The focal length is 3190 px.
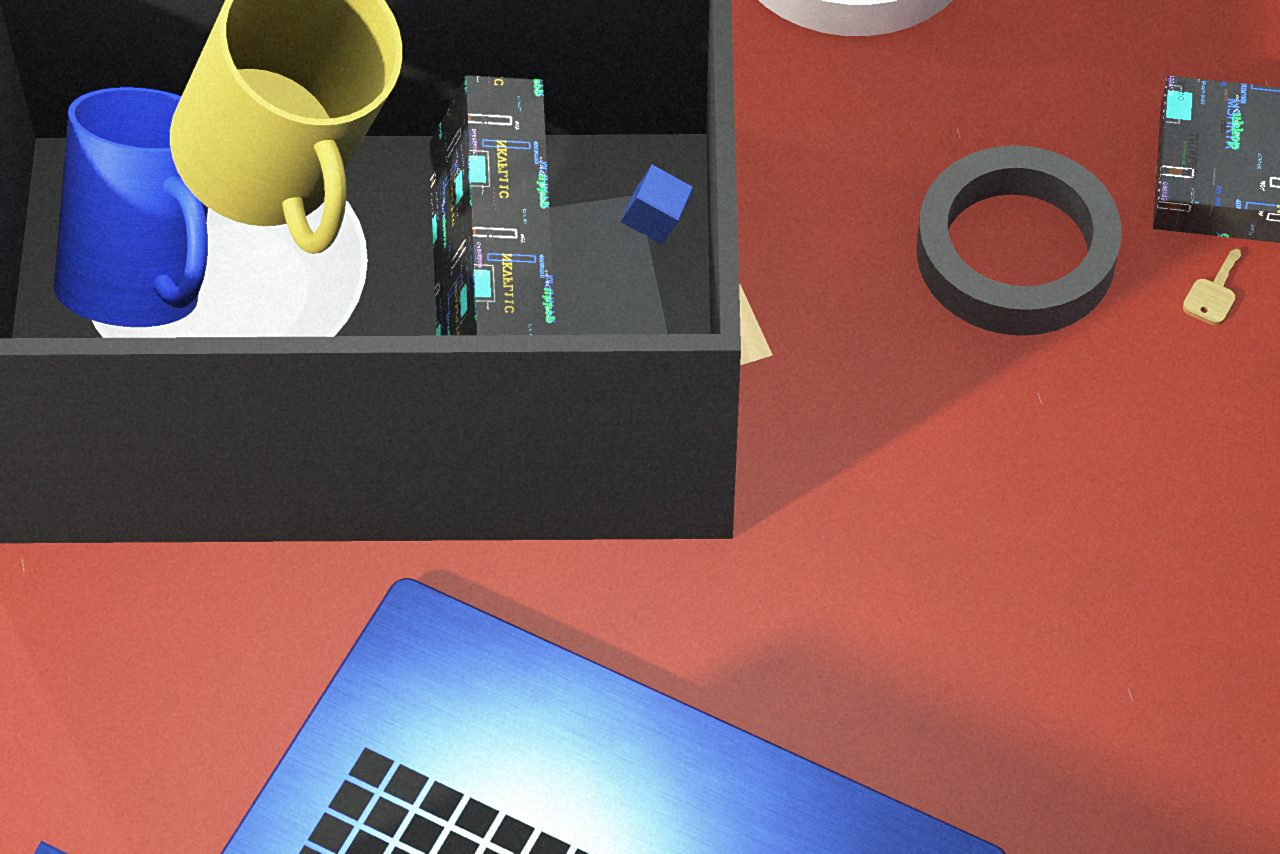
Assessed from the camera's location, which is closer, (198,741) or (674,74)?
(198,741)

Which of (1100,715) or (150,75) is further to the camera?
(150,75)

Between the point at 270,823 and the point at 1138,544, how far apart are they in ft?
1.477

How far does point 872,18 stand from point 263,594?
46.9 cm

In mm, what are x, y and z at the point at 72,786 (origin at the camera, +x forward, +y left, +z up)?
(1520, 270, -171)

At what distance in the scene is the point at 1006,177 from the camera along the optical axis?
1691mm

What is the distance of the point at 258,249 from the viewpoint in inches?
66.06

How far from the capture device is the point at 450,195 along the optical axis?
5.250 feet

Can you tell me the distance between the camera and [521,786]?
1506 millimetres

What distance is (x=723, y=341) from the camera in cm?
145.0

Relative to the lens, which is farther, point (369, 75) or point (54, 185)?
point (54, 185)

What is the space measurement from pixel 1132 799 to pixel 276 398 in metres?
0.446

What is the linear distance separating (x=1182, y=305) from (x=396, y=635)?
44.9 centimetres

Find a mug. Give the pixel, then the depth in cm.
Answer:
[298, 76], 157.8 cm

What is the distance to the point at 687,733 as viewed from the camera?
1.521 metres

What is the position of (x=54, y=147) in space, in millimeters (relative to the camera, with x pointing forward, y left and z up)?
(1719, 315, 151)

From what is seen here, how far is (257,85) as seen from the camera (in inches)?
62.04

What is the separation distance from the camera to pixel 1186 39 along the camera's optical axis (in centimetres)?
176.1
